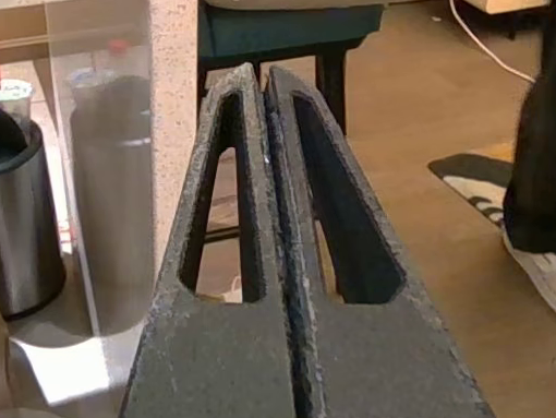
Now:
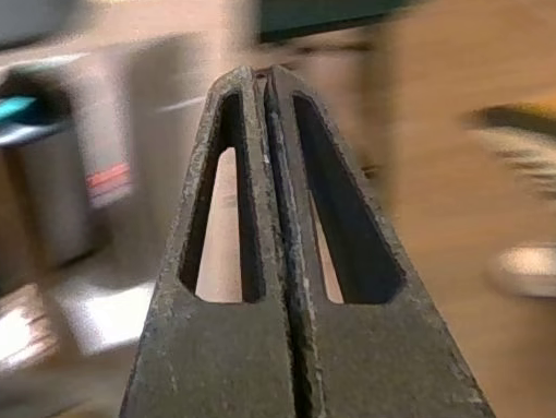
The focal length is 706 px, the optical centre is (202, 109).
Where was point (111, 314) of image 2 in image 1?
[64, 368]
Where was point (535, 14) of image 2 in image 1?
[483, 73]
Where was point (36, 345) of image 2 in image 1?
out of view
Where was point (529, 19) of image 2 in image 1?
[477, 77]
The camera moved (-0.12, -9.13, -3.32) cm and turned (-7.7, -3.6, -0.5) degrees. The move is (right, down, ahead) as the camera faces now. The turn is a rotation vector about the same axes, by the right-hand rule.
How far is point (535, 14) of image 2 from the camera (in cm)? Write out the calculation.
Match in image 1: (483, 73)
Lens distortion: small
With the camera's turn undone = (483, 73) rotated by (7.7, 3.6, 0.5) degrees = (542, -23)
Parallax in y = -23 - 14 = -37 px
Pixels from centre = -23 - 109 = -132 px
Depth = (focal length * move down - pixels from centre * move ahead) / parallax = (706 * (-9.13) - (-132) * (-3.32)) / (-37) = (-6445.78 - 438.24) / (-37) = -6884.02 / (-37) = 186.1 cm
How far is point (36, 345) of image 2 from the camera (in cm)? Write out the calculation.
Match in image 1: out of view, so can't triangulate
Estimated depth: about 115.7 cm
